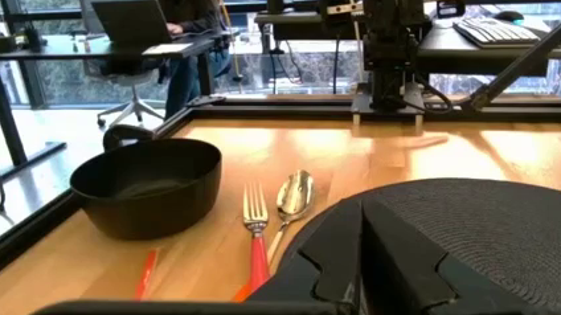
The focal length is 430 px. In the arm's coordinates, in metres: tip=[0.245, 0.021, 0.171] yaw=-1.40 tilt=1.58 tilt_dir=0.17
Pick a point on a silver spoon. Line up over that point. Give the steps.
Silver spoon: pixel (293, 195)
Going straight down, the gripper lands: below the picture
Error right in the picture ≈ -0.036 m
Error up in the picture ≈ 0.353 m
Picture right, in the arm's axes = (cos(yaw), sin(yaw)) = (cos(-1.40), sin(-1.40)) = (0.170, -0.985)
Picture up, in the arm's axes = (-sin(yaw), cos(yaw)) = (0.985, 0.170)
Move = error right * picture right + error up * picture up = -0.036 * (0.170, -0.985) + 0.353 * (0.985, 0.170) = (0.342, 0.095) m
Target = tip + move = (0.245, 0.021) + (0.342, 0.095) = (0.587, 0.116) m
Length of the move = sqrt(0.342^2 + 0.095^2) = 0.355 m
Lined up to begin with (within 0.02 m)? 0.355 >= 0.02, so no
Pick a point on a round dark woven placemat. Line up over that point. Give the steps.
Round dark woven placemat: pixel (533, 250)
Going straight down, the gripper lands: below the picture
Error right in the picture ≈ 0.191 m
Error up in the picture ≈ 0.244 m
Picture right, in the arm's axes = (cos(yaw), sin(yaw)) = (cos(-1.40), sin(-1.40)) = (0.170, -0.985)
Picture up, in the arm's axes = (-sin(yaw), cos(yaw)) = (0.985, 0.170)
Move = error right * picture right + error up * picture up = 0.191 * (0.170, -0.985) + 0.244 * (0.985, 0.170) = (0.273, -0.147) m
Target = tip + move = (0.245, 0.021) + (0.273, -0.147) = (0.518, -0.126) m
Length of the move = sqrt(0.273^2 + (-0.147)^2) = 0.310 m
Lined up to begin with (within 0.02 m)? 0.310 >= 0.02, so no
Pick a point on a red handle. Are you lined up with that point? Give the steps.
Red handle: pixel (259, 258)
Going straight down, the gripper lands: below the picture
Error right in the picture ≈ -0.064 m
Error up in the picture ≈ 0.247 m
Picture right, in the arm's axes = (cos(yaw), sin(yaw)) = (cos(-1.40), sin(-1.40)) = (0.170, -0.985)
Picture up, in the arm's axes = (-sin(yaw), cos(yaw)) = (0.985, 0.170)
Move = error right * picture right + error up * picture up = -0.064 * (0.170, -0.985) + 0.247 * (0.985, 0.170) = (0.232, 0.105) m
Target = tip + move = (0.245, 0.021) + (0.232, 0.105) = (0.477, 0.126) m
Length of the move = sqrt(0.232^2 + 0.105^2) = 0.255 m
Lined up (within 0.02 m)? 0.255 >= 0.02, so no
